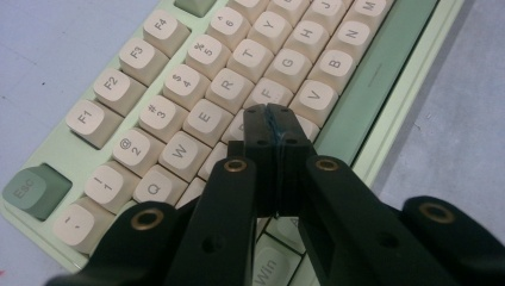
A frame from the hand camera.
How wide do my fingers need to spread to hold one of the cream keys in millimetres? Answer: ~17 mm
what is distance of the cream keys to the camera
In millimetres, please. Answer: ~116 mm
